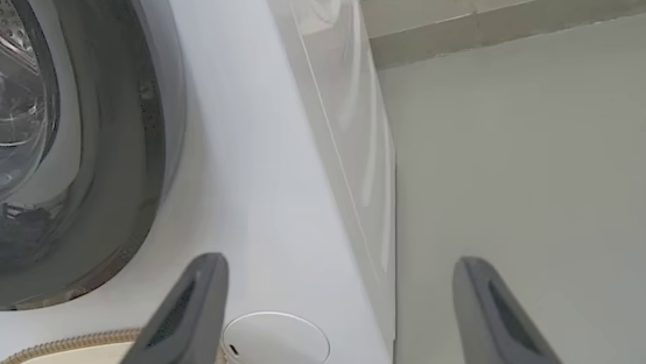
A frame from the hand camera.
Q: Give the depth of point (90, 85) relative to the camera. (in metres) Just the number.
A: 0.357
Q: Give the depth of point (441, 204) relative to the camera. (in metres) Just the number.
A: 0.772
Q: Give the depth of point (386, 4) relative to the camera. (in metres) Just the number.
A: 1.173
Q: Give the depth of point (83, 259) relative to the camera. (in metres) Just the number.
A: 0.449
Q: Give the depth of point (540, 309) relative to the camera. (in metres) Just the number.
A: 0.599
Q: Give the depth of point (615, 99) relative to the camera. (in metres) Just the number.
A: 0.849
